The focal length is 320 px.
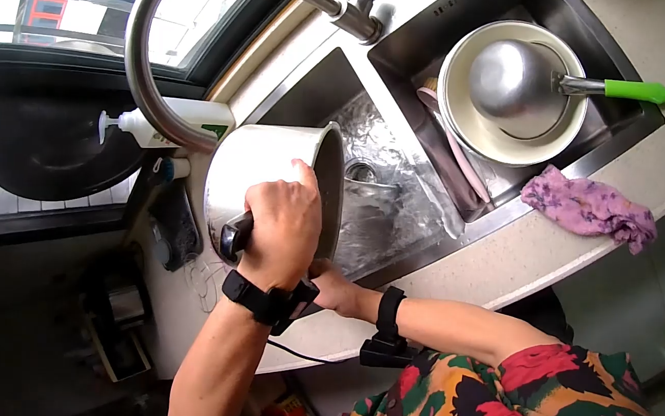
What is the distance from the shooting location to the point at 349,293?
38.8 cm

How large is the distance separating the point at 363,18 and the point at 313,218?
307 millimetres

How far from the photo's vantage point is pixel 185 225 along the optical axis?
0.77 meters

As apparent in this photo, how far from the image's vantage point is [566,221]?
0.31 meters

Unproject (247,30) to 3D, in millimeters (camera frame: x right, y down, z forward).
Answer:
(-175, -333, 522)

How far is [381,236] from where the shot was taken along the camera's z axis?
0.68m

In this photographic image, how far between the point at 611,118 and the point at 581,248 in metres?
0.26

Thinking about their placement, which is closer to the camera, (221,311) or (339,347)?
(221,311)

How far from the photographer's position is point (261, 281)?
0.860 ft

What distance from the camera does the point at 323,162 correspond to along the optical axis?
604mm

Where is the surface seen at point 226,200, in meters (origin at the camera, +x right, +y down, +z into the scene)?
(-0.136, -0.008, 0.388)

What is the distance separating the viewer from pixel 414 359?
0.34m

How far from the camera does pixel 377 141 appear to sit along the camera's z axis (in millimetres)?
667

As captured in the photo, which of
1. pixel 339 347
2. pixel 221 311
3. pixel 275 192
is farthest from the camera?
pixel 339 347

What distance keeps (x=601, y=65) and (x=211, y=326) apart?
1.955 ft

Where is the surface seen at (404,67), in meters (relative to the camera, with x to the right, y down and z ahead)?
(0.141, -0.285, 0.584)

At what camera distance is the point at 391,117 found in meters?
0.45

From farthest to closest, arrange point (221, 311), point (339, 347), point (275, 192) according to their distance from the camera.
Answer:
point (339, 347), point (275, 192), point (221, 311)

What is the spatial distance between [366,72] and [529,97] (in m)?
0.26

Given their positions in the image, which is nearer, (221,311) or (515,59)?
(221,311)

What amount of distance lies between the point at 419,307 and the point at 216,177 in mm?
303

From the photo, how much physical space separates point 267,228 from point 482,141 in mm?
332
